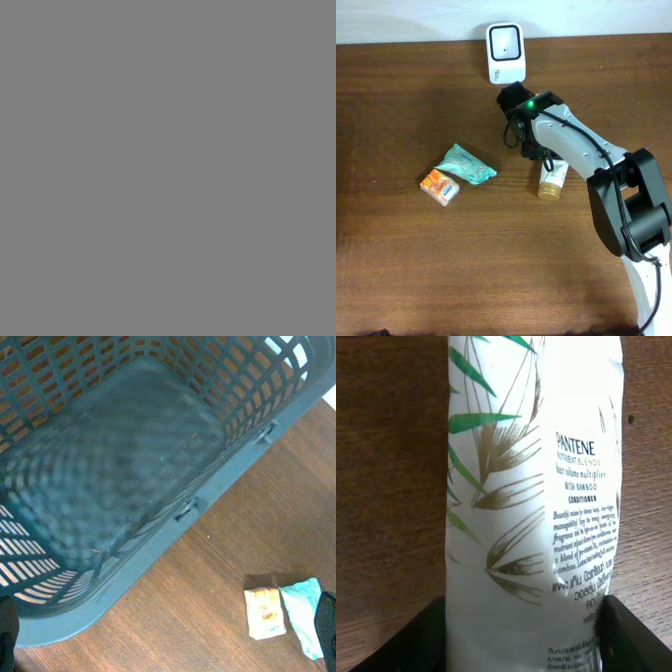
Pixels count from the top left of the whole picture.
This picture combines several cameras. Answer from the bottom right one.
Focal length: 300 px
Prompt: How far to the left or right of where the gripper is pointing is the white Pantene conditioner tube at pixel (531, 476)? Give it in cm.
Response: right 0.3cm

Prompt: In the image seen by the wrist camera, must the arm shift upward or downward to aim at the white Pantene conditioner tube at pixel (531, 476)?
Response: up

